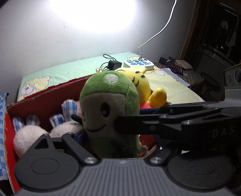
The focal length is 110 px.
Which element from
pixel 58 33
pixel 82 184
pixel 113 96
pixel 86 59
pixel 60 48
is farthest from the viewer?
pixel 86 59

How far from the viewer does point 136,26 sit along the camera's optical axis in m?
0.680

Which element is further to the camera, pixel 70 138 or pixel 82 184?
pixel 70 138

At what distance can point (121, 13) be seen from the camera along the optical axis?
54.5 cm

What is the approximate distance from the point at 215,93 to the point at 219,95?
0.467 feet

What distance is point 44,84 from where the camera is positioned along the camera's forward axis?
0.386 metres

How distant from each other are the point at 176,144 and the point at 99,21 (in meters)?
0.676

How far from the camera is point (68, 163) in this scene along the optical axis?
50mm

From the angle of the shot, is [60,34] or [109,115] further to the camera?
[60,34]

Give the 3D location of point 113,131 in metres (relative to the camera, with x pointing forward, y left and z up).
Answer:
(0.110, 0.011, -0.032)

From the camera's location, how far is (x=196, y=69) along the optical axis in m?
2.248

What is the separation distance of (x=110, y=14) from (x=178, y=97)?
59.1cm

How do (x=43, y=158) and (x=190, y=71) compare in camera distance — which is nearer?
(x=43, y=158)

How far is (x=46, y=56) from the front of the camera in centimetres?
45.1

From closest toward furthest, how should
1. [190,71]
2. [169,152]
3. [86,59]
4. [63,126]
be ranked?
1. [169,152]
2. [63,126]
3. [86,59]
4. [190,71]

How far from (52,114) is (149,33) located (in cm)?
90.7

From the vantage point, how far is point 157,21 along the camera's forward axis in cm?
74.3

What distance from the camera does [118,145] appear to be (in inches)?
4.14

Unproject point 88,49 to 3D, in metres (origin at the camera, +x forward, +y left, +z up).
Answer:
(0.595, 0.212, 0.301)

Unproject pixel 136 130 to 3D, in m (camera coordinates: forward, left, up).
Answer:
(0.101, -0.012, -0.028)

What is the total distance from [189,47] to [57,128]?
165.8cm

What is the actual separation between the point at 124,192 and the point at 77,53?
2.194 feet

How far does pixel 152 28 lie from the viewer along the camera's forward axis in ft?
2.520
